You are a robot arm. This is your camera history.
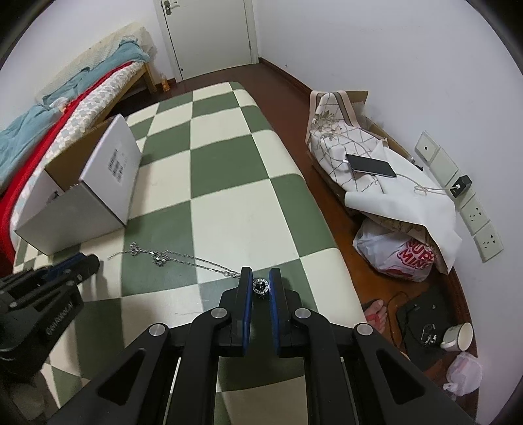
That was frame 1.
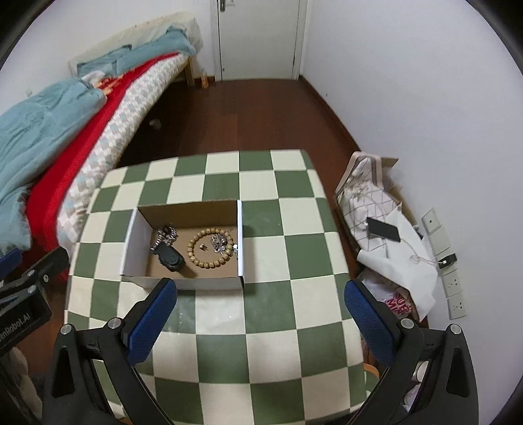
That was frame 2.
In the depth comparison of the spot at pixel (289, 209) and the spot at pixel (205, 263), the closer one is the spot at pixel (205, 263).
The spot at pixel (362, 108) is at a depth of nine hundred thirty-four millimetres.
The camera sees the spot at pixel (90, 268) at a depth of two hundred eighty-seven millimetres.
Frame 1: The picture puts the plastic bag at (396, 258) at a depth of four hundred twenty-six millimetres.
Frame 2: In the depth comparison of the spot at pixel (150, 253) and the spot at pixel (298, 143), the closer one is the spot at pixel (150, 253).
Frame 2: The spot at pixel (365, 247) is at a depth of six hundred twenty millimetres.
